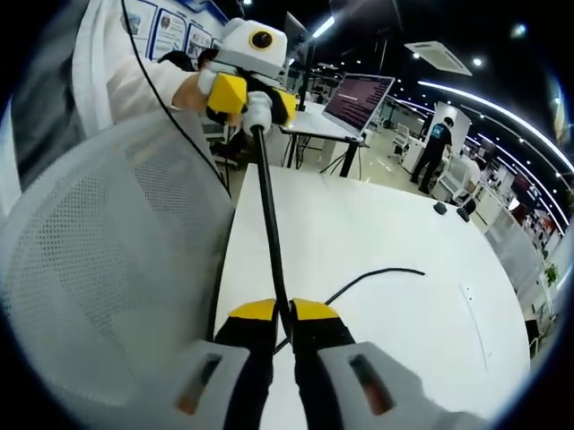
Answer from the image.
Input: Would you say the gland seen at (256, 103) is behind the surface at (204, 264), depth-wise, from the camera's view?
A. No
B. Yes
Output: A. No
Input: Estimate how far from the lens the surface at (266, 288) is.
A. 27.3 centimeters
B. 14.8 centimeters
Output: A. 27.3 centimeters
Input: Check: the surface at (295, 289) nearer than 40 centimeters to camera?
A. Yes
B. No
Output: A. Yes
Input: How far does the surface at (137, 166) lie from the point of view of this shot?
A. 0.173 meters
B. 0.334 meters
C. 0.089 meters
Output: A. 0.173 meters
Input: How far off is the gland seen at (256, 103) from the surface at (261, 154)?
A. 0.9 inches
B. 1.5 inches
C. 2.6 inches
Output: B. 1.5 inches
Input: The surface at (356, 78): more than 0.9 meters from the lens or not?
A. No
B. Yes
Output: A. No
